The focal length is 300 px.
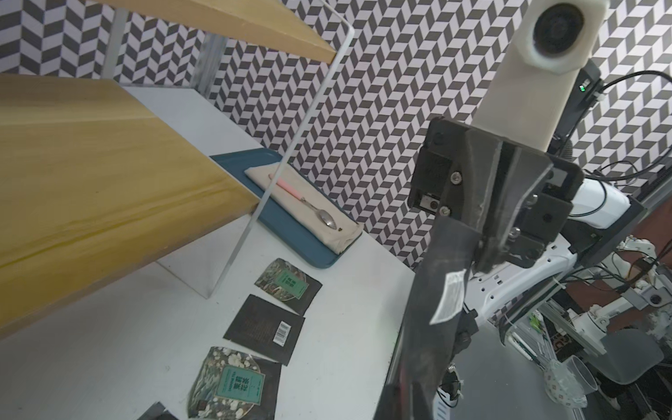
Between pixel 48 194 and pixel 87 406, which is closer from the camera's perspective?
pixel 48 194

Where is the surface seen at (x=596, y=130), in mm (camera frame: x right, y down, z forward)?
(580, -168, 574)

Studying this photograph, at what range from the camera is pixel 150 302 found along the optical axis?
0.397 metres

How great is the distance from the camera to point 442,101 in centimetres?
68.2

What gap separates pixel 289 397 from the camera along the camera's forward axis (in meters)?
0.389

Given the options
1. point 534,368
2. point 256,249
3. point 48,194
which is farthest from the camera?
point 534,368

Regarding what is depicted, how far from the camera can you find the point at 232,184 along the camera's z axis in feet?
1.155

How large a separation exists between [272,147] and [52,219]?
0.671 m

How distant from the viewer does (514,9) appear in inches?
22.54

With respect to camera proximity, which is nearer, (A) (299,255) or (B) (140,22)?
(A) (299,255)

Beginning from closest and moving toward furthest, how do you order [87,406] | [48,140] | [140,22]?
[48,140] < [87,406] < [140,22]

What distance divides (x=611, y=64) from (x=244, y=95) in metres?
0.865

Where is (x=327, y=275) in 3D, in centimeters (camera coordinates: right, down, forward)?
(-1.0, 12.2, 58.8)

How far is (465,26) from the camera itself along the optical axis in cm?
61.7

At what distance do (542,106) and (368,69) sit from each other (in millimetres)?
625

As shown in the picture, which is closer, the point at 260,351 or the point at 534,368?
the point at 260,351

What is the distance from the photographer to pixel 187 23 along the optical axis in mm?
154

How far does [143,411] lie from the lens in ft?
1.044

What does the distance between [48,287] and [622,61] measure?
87.9cm

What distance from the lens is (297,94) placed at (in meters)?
0.802

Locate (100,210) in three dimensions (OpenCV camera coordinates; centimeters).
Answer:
(-16.7, 0.1, 24.8)

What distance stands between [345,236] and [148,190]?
17.44 inches

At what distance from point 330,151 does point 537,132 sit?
0.686 meters
